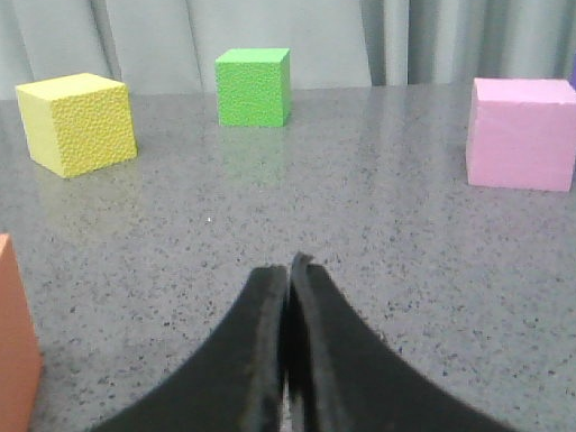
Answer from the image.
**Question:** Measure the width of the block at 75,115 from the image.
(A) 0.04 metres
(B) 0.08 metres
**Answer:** B

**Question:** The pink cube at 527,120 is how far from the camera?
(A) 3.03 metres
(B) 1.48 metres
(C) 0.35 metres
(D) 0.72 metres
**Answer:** C

